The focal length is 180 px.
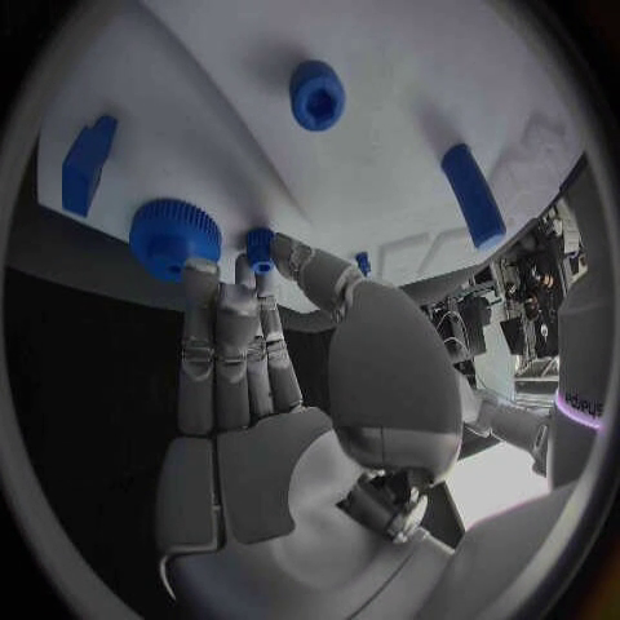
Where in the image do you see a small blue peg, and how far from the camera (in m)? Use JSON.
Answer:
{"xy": [262, 247], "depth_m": 0.109}

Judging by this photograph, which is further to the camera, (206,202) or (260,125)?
(206,202)

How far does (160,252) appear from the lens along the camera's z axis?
0.076 meters

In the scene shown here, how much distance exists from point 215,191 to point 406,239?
0.163m

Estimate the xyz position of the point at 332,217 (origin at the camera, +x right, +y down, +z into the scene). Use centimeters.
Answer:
(1.6, -4.3, 9.6)

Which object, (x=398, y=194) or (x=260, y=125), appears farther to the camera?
(x=398, y=194)

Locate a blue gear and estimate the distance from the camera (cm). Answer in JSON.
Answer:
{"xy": [175, 238], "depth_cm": 7.9}

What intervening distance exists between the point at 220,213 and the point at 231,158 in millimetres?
36

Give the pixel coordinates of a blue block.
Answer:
(87, 160)

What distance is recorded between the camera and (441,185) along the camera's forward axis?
0.233 ft

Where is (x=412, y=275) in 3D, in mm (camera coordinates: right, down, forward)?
(168, -42, 239)

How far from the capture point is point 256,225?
0.110 metres

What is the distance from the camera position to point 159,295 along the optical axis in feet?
0.607

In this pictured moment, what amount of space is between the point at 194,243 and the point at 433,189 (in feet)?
0.461

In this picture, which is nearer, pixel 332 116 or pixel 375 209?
pixel 332 116

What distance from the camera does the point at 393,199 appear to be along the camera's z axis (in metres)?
0.086

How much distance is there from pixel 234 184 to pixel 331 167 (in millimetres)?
49

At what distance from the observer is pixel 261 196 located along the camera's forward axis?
89 mm

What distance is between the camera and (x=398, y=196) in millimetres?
84

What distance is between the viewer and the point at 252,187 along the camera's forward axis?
81 millimetres
